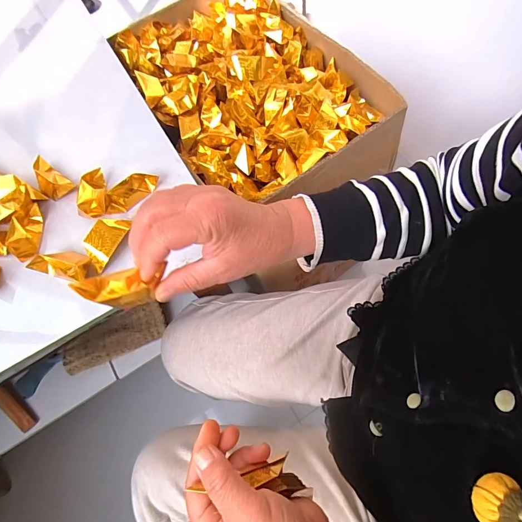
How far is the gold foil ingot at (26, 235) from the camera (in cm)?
39.9
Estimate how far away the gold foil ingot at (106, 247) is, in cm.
38.1
